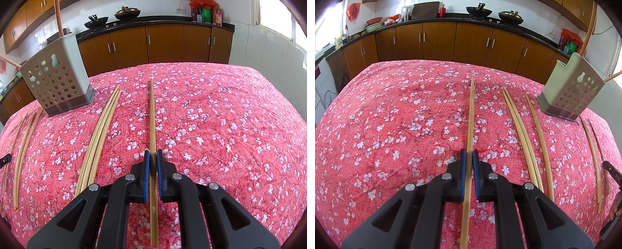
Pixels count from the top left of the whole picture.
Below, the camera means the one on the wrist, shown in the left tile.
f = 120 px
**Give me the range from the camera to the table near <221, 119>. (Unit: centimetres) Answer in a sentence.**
From where the picture was taken, the table near <221, 119> is about 16.1 cm away.

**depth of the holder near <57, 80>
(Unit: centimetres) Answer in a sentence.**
From the lens, the holder near <57, 80> is about 15.2 cm away.

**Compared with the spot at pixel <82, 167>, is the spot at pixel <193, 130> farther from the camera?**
Yes

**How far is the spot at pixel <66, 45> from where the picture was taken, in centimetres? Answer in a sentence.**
The distance between the camera and the spot at pixel <66, 45> comes out to 11.6 cm.

